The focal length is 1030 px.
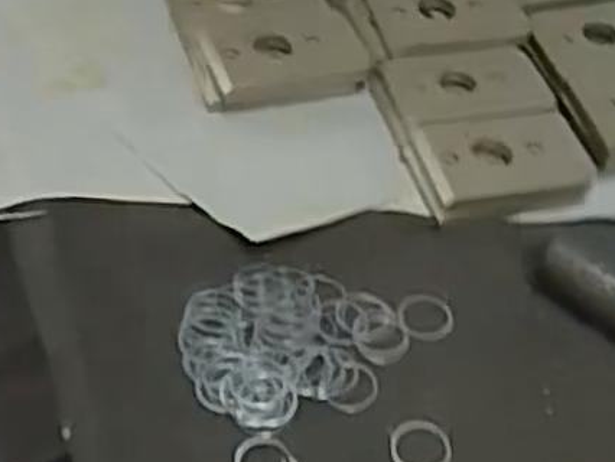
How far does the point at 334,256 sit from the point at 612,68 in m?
0.176

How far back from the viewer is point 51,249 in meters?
0.444

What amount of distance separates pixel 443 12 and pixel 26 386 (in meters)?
0.525

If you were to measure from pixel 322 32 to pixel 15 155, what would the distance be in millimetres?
161

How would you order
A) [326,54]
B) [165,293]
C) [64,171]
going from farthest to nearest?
[326,54] → [64,171] → [165,293]

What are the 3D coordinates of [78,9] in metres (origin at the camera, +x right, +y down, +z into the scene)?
(-0.117, -0.113, 0.556)

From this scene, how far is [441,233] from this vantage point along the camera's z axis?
0.461 m

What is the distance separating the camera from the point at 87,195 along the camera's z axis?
464 millimetres

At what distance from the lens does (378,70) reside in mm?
518

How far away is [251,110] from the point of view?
510 millimetres

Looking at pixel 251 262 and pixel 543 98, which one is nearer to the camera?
pixel 251 262

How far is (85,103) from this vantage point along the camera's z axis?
0.504 m

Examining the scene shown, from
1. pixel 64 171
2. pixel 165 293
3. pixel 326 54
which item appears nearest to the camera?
pixel 165 293

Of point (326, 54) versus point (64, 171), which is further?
point (326, 54)

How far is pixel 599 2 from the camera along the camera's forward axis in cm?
54.9

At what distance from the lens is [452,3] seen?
53.7cm

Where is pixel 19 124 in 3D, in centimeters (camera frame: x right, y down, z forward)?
(-13.4, -4.9, 50.0)

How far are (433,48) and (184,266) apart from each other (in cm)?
17.8

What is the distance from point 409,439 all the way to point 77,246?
0.166 meters

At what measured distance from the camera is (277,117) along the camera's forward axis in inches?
20.12

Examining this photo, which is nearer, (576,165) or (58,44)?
(576,165)

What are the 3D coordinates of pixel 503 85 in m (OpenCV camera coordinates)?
(0.096, -0.071, 0.508)

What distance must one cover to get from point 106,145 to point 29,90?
55 mm
